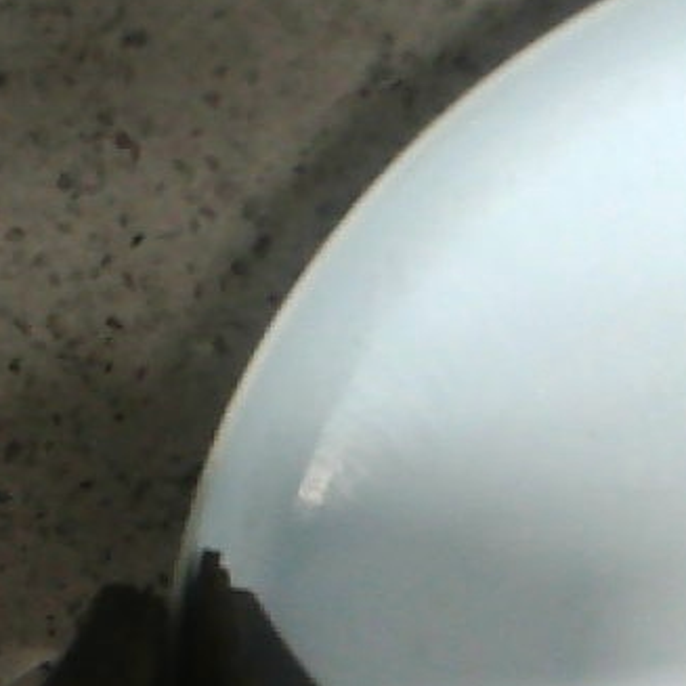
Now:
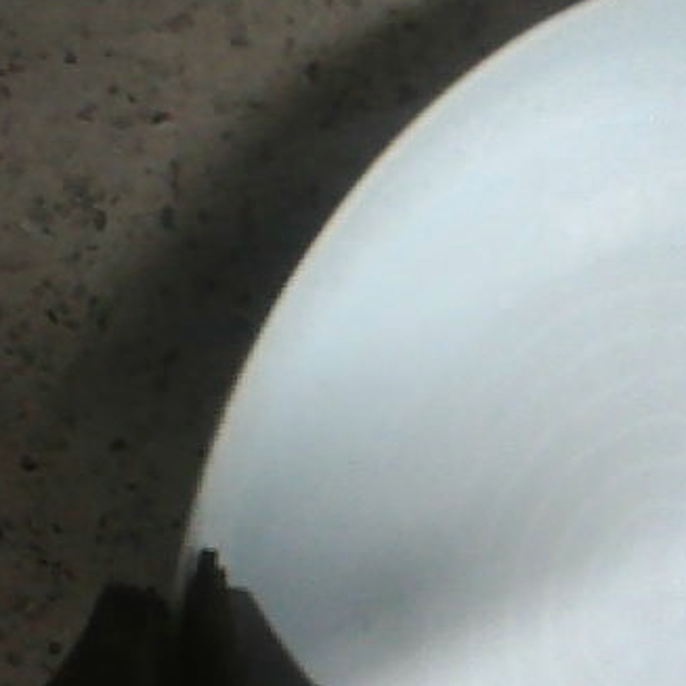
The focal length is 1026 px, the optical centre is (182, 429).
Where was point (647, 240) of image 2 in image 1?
out of view
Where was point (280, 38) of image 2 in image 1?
out of view
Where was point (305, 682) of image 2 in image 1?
on the gripper
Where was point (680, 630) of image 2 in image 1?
out of view
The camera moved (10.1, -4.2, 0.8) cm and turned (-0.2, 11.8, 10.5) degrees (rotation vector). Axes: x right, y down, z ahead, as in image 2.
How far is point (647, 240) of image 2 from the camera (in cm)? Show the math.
Same point in image 1: out of view, so can't triangulate
Depth ≈ 16.1 cm
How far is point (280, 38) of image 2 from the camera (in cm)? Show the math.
Same point in image 1: out of view, so can't triangulate
Depth ≈ 15.9 cm
